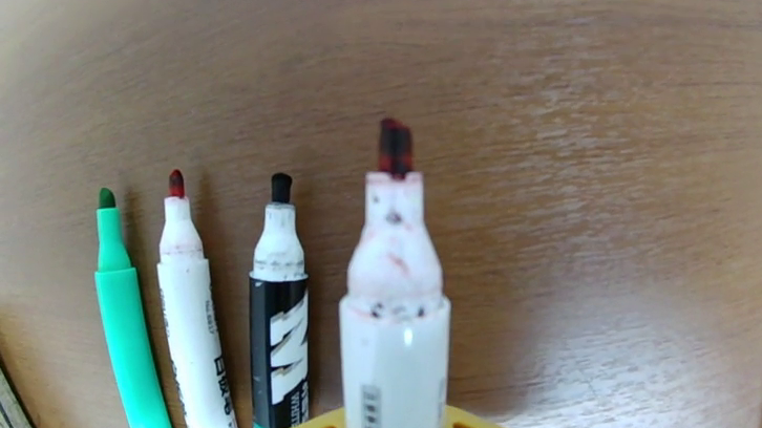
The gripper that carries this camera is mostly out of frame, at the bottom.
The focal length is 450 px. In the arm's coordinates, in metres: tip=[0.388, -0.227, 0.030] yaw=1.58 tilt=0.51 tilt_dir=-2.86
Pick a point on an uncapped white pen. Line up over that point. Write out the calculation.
Uncapped white pen: at (394, 319)
Going straight down, the gripper lands at: (409, 418)
Gap right in the picture ≈ 0.001 m
Gap up in the picture ≈ 0.033 m
Picture right, in the arm's axes = (cos(yaw), sin(yaw)) = (cos(1.58), sin(1.58)) = (-0.009, 1.000)
Picture up, in the arm's axes = (-sin(yaw), cos(yaw)) = (-1.000, -0.009)
Move = gap right · picture right + gap up · picture up = 0.001 · (-0.009, 1.000) + 0.033 · (-1.000, -0.009) = (-0.033, 0.001) m
Target = tip + move = (0.388, -0.227) + (-0.033, 0.001) = (0.355, -0.226) m
Length of the move = √((-0.033)² + 0.001²) = 0.033 m
Lined up before moving (within 0.02 m)? 0.033 ≥ 0.02, so no
